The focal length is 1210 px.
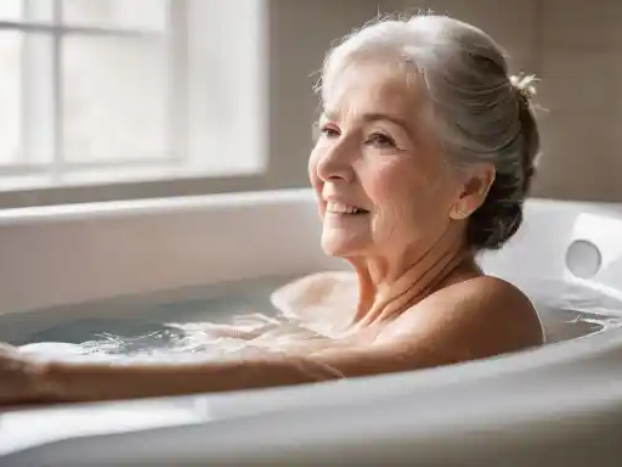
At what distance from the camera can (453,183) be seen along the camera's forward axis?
1382 mm

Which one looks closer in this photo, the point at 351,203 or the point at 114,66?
the point at 351,203

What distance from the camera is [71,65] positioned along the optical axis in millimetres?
2511

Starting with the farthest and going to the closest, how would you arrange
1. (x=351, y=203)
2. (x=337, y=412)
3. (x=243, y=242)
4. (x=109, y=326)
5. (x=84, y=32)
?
1. (x=84, y=32)
2. (x=243, y=242)
3. (x=109, y=326)
4. (x=351, y=203)
5. (x=337, y=412)

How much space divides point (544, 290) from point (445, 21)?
706 millimetres

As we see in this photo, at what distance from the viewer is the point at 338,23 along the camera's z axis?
270cm

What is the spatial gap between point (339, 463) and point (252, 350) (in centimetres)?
81

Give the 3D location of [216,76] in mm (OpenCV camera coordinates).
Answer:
(-210, -351, 2687)

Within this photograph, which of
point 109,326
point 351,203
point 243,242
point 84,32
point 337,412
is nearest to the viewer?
point 337,412

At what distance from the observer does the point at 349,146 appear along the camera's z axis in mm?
1403

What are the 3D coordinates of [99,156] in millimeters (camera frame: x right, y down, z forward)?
(-457, -166, 2591)

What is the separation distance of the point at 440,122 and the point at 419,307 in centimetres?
22

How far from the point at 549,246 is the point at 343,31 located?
0.89 metres

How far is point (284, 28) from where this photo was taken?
8.54ft

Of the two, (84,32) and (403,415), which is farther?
(84,32)

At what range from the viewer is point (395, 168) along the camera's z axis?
4.50ft

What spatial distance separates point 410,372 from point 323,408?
105 mm

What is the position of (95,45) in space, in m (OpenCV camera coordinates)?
(-0.46, -0.40, 2.55)

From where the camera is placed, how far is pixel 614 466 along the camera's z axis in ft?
2.54

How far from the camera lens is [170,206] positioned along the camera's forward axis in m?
2.03

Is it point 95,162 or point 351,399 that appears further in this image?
point 95,162

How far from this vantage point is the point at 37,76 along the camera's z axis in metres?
2.42

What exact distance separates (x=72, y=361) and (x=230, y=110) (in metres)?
1.91
